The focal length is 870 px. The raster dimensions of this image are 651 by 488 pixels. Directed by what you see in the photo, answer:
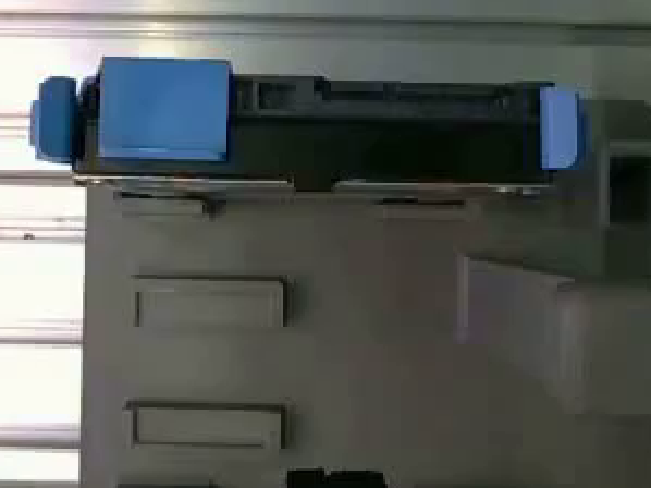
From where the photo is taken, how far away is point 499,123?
180 millimetres

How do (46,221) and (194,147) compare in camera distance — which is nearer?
(194,147)

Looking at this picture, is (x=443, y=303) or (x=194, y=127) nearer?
(x=194, y=127)

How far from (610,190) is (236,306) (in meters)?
0.14

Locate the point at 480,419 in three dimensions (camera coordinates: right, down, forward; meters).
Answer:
(0.057, 0.065, 0.332)

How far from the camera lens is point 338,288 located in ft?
1.07

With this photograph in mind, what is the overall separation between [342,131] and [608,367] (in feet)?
0.26

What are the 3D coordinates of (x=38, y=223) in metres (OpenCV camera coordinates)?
(-0.111, -0.008, 0.328)

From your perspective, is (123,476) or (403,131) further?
(123,476)

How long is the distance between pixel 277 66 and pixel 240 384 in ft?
0.40

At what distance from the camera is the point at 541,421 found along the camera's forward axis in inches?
13.13

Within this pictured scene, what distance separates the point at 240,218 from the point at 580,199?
0.399 feet

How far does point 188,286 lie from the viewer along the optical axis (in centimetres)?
31.4

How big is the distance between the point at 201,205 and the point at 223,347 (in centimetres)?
5.6

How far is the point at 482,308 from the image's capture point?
302mm

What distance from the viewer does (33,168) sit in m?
0.33

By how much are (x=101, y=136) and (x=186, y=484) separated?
0.19 metres

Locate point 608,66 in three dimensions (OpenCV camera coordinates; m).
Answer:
(0.109, -0.069, 0.337)

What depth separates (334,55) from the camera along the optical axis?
1.088 feet

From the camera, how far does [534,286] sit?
8.86 inches

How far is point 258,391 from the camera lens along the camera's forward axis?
12.81 inches
